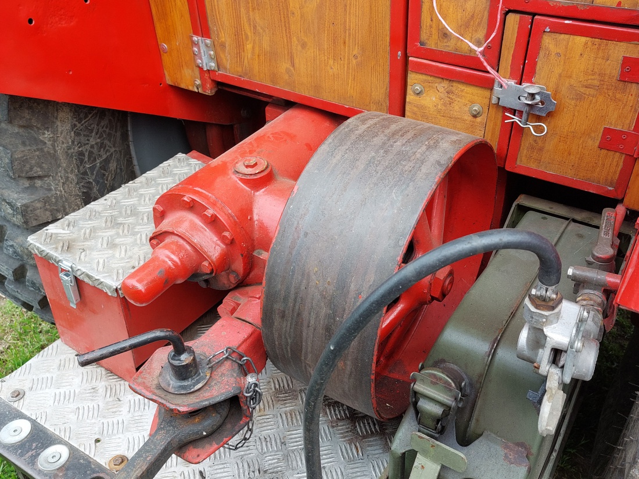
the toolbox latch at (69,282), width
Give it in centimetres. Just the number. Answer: 2.3
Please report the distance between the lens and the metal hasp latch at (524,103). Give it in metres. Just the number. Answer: 1.279
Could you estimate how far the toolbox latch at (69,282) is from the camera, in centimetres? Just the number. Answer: 146.9
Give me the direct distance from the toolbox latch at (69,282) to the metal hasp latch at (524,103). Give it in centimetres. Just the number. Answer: 79.8
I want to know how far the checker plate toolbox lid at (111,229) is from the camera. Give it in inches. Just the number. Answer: 61.2
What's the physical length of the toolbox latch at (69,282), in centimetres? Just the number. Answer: 8.1
